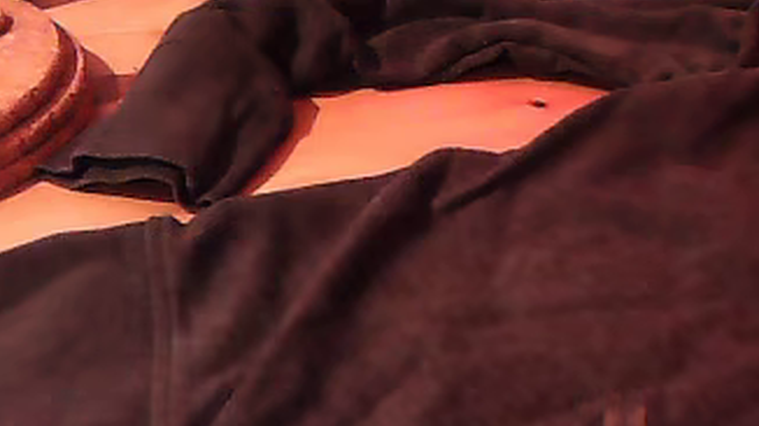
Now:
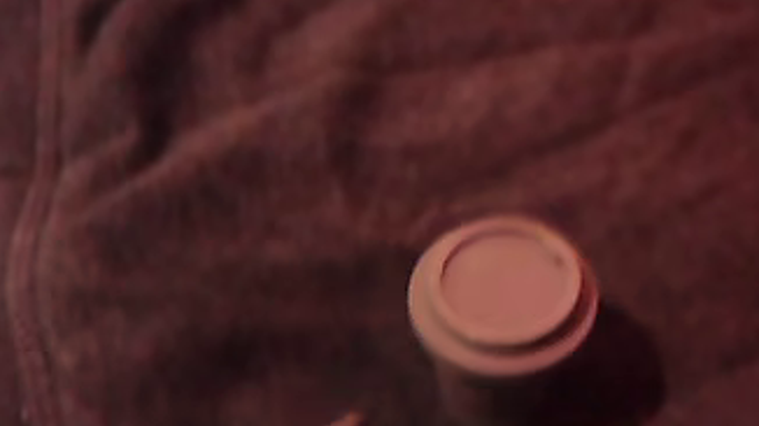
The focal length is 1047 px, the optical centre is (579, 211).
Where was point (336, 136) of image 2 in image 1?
out of view
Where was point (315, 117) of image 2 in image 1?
out of view
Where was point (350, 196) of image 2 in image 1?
out of view
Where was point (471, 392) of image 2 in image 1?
out of view
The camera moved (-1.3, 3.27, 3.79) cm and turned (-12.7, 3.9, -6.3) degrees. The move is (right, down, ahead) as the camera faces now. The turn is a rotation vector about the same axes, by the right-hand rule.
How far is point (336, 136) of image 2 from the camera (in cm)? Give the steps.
In image 1: out of view, so can't triangulate
Depth by eye ≈ 26.5 cm
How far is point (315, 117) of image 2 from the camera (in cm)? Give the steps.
In image 1: out of view, so can't triangulate
Depth by eye ≈ 26.8 cm
